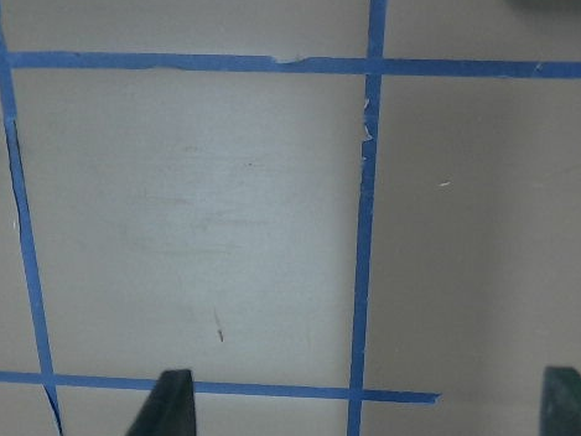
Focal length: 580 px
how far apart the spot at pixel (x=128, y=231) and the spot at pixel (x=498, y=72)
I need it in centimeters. Around 26.5 centimeters
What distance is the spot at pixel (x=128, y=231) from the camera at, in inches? Around 16.1 inches
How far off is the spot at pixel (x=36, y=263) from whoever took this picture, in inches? Around 16.7 inches
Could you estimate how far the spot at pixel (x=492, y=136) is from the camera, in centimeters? Around 36.4 centimeters
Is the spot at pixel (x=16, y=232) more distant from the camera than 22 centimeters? Yes
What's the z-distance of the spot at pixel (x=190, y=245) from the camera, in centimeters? Around 40.6 centimeters
